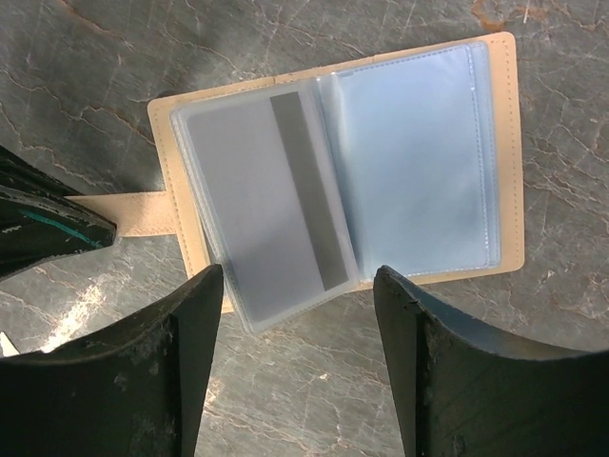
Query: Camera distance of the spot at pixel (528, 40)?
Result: 15.5cm.
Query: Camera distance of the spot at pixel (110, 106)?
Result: 17.3cm.
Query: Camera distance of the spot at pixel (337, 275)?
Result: 16.7cm.
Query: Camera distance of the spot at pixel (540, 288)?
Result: 17.9cm.
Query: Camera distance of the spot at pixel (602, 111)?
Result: 15.9cm.
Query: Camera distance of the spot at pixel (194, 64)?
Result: 16.6cm.
